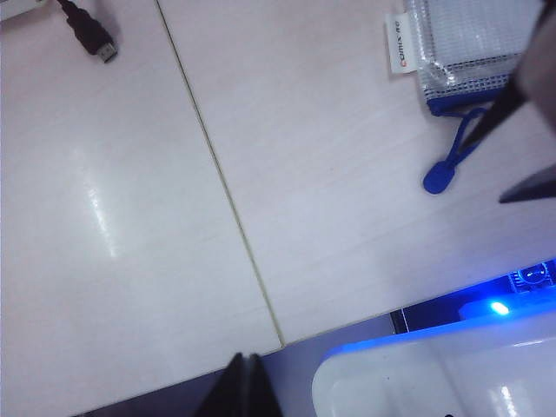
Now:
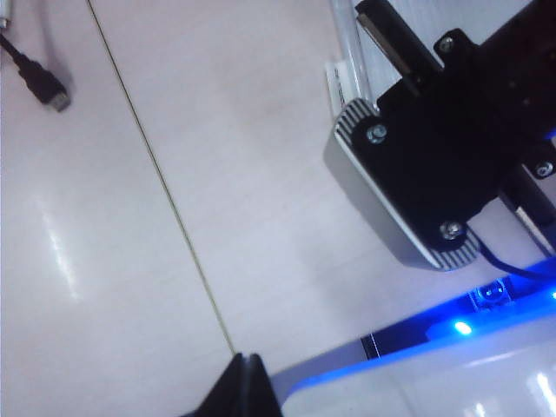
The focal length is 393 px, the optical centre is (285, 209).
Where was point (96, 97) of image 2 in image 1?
[143, 49]
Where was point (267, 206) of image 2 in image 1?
[312, 168]
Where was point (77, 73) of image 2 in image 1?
[124, 23]
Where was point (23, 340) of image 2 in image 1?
[67, 289]
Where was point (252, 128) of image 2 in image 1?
[301, 84]
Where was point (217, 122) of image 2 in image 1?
[265, 78]
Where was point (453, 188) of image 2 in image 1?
moved
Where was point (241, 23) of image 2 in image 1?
out of view
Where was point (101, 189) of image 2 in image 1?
[145, 144]
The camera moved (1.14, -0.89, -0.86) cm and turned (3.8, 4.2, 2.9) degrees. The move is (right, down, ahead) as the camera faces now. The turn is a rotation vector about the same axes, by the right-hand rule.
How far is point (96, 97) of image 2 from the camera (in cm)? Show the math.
Match in image 1: (143, 49)
Lens distortion: small
With the camera's turn undone = (143, 49) rotated by (-3.8, -4.2, -2.9) degrees = (106, 82)
Parallax in y = 82 - 97 = -15 px
Pixels from centre = 82 - 209 = -127 px
Depth = (focal length × move down - pixels from centre × move ahead) / parallax = (393 × (-0.89) - (-127) × (-0.86)) / (-15) = (-349.77 - 109.22) / (-15) = -458.99 / (-15) = 30.6 cm
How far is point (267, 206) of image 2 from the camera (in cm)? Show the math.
Match in image 1: (312, 168)
Lens distortion: small
With the camera's turn undone = (312, 168) rotated by (-3.8, -4.2, -2.9) degrees = (282, 194)
Parallax in x = 282 - 267 = 15 px
Pixels from centre = 282 - 285 = -3 px
Depth = (focal length × move right - pixels from centre × move ahead) / parallax = (393 × 1.14 - (-3) × (-0.86)) / 15 = (448.02 - 2.58) / 15 = 445.44 / 15 = 29.7 cm
